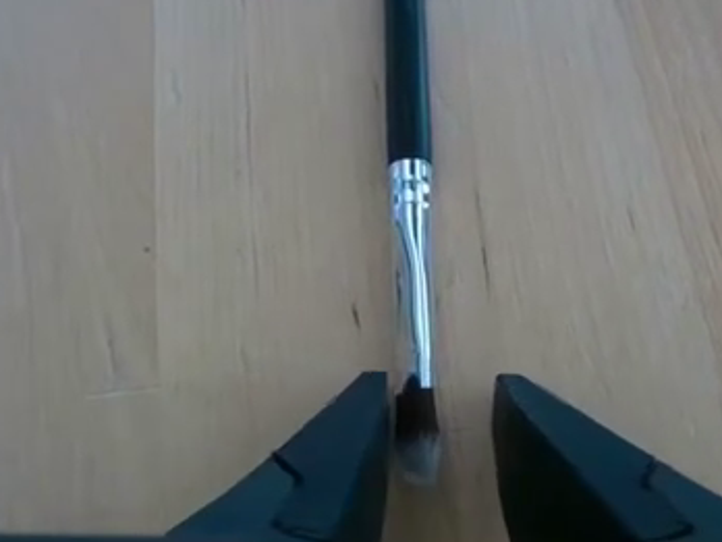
What is the distance between the surface at column 262, row 160 and the surface at column 299, row 345, measured point to point? (in cm)
2.8 centimeters.
For this image, determine the depth of the surface at column 397, row 13. (in cm)
10.6 centimeters.
distance from camera to the surface at column 708, row 302? (in cm)
9.3 centimeters.
Depth to the surface at column 299, row 345, please. (in cm)
9.2 centimeters.
From this vantage point, how far off is the surface at column 685, row 387? (in cm)
9.0 centimeters.
